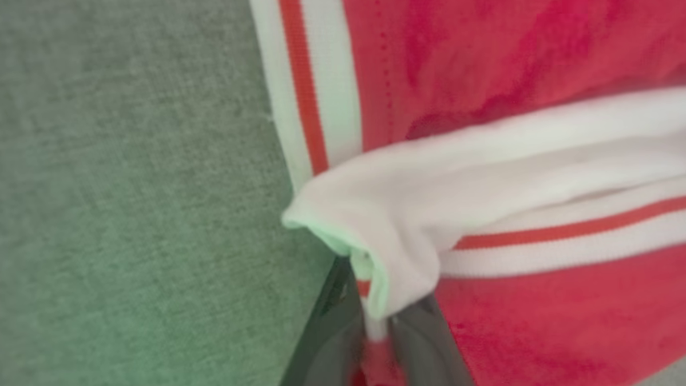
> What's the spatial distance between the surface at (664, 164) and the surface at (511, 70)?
5.4cm
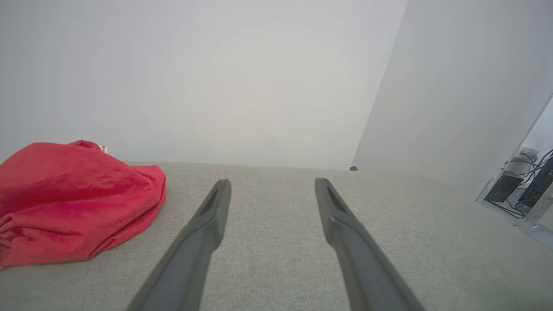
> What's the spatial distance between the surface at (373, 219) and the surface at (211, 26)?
53.9cm
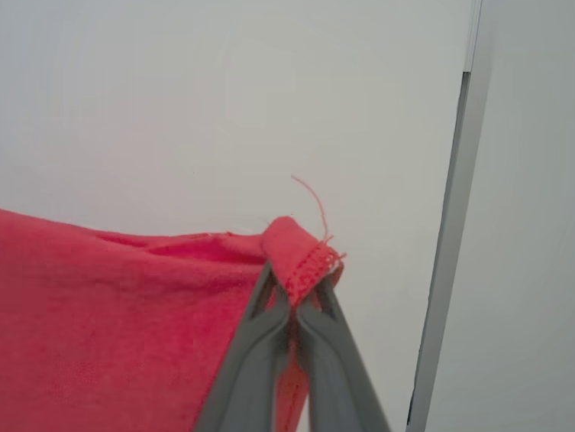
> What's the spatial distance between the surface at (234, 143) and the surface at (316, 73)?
8.7cm
